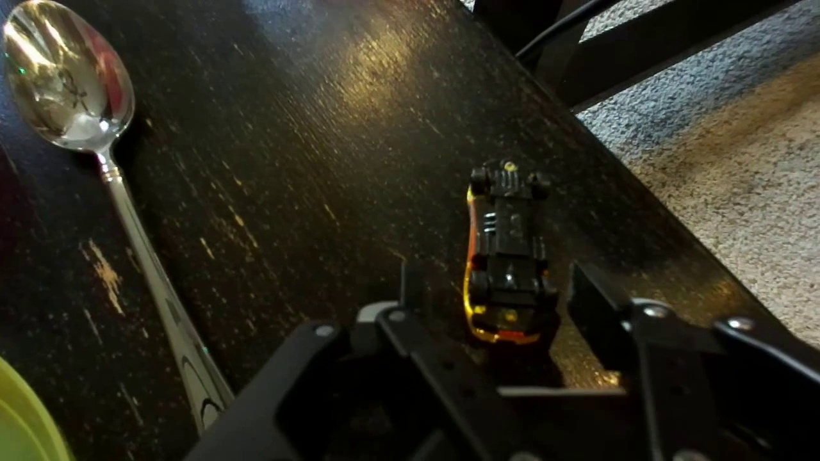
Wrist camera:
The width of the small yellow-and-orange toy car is 28 millimetres.
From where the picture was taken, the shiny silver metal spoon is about 177 millimetres away.
